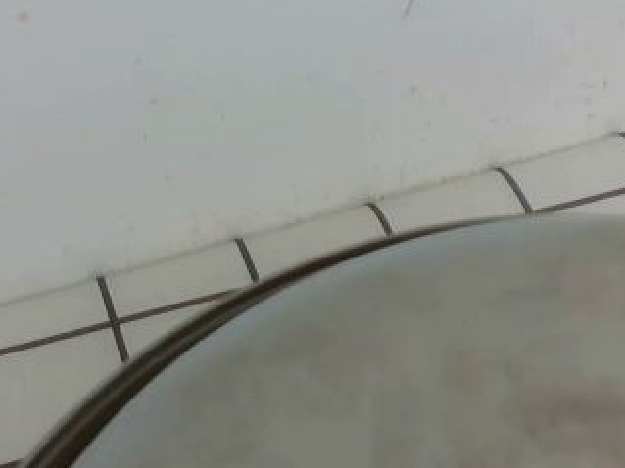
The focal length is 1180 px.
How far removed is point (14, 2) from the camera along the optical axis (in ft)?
1.043

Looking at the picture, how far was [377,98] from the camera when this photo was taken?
387 mm

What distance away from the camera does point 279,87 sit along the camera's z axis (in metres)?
0.369

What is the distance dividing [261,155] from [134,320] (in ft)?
0.236

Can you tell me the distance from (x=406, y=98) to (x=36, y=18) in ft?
0.414

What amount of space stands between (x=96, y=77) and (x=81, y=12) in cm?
2.2

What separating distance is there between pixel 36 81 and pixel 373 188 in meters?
0.130

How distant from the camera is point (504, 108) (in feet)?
1.344

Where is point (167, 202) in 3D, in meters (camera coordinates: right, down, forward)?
(-0.048, -0.010, 0.388)

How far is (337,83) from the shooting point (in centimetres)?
37.7

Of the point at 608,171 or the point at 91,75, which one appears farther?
the point at 608,171

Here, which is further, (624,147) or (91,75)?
(624,147)

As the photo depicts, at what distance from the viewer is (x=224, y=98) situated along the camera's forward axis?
1.199 ft

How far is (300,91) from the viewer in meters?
0.373

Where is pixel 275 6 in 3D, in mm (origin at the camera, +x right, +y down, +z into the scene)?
(-11, -66, 348)

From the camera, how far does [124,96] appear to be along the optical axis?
352 mm

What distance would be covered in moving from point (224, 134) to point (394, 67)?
58 mm

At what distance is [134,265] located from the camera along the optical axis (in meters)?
0.405

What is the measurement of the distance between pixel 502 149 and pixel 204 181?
0.109 meters

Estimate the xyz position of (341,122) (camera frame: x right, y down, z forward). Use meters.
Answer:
(0.009, -0.036, 0.388)
